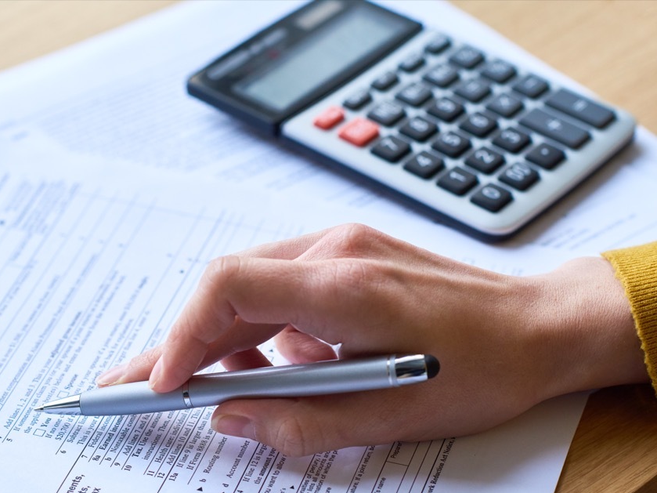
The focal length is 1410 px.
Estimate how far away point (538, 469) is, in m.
0.445
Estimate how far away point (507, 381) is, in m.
0.451
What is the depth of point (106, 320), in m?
0.510
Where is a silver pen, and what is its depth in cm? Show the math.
Position in the image: (252, 386)
Endpoints: (35, 408), (438, 366)
Apparent size = √((438 - 35)² + (408 - 366)²) = 405 px
Physical size ≈ 12.9 cm
Depth = focal length × physical size / apparent size = 1410 × 12.9 / 405 = 44.9 cm
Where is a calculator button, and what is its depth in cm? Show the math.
Position in the image: (555, 128)
Endpoints: (522, 117), (587, 140)
Apparent size = √((587 - 522)² + (140 - 117)²) = 69 px
Physical size ≈ 2.7 cm
Depth = focal length × physical size / apparent size = 1410 × 2.7 / 69 = 55.2 cm
